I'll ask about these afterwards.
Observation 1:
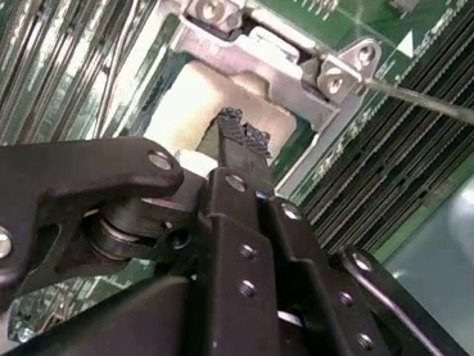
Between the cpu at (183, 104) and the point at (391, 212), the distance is 0.09m.
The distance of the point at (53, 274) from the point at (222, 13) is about 0.09m.
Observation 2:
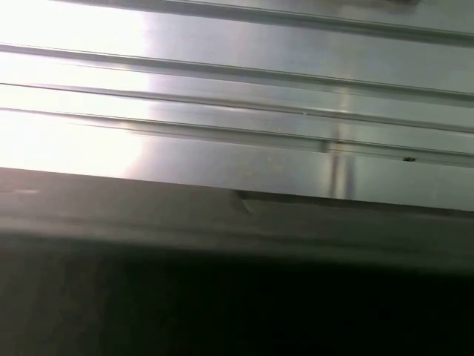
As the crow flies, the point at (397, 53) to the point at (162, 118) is 0.16m.
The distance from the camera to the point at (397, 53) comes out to 0.19m.
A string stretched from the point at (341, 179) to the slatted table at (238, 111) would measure 0.09m.
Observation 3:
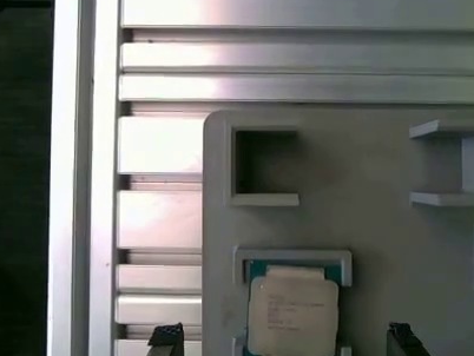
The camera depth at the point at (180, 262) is 0.26m.
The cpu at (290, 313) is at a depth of 0.23m.
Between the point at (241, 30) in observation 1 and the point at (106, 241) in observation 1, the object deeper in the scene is the point at (241, 30) in observation 1.
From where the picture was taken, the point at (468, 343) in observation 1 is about 0.16m away.
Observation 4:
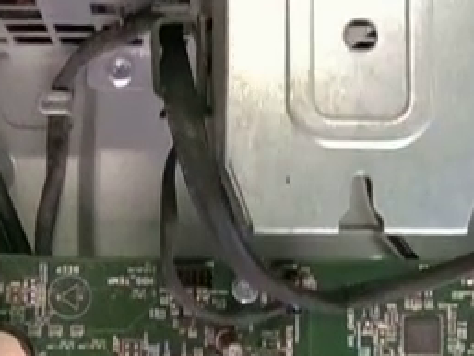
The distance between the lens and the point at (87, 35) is 0.20m.
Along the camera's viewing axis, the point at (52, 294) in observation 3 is 0.26m out.
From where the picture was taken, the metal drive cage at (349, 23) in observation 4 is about 0.14m away.
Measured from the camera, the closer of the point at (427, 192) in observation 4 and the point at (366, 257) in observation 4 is the point at (427, 192) in observation 4.
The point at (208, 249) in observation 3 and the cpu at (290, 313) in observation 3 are 0.05m apart.
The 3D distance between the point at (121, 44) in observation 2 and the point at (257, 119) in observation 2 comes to 0.10m.
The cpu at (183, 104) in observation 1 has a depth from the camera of 0.17m.
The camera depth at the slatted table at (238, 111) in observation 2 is 0.19m.
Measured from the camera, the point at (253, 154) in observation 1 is 0.15m away.
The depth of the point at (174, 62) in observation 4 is 0.15m.
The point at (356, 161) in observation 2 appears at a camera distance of 0.20m.
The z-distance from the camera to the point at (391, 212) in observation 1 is 0.20m.
